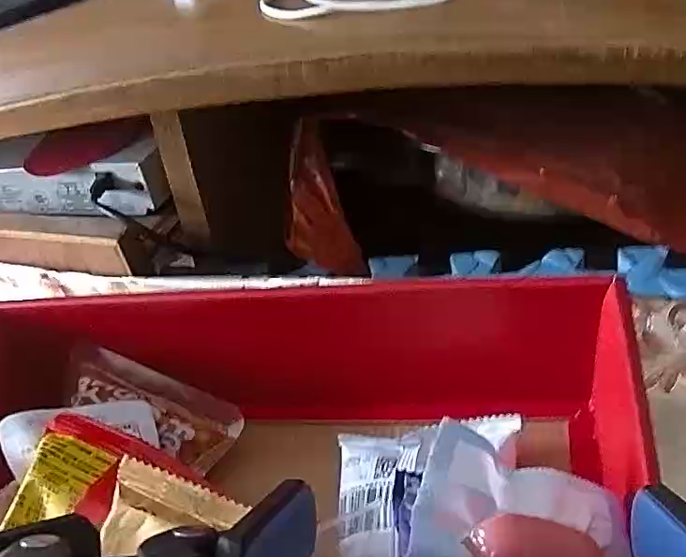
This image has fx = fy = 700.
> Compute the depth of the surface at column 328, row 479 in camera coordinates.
26.9 cm.
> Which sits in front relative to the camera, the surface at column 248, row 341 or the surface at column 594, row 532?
It's the surface at column 594, row 532.
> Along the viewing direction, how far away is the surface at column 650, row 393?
26.9 cm or so.
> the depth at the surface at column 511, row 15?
It's roughly 28.9 cm from the lens.
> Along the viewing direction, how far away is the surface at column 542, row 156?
It's about 35.9 cm away.
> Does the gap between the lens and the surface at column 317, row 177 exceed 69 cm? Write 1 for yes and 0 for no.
0
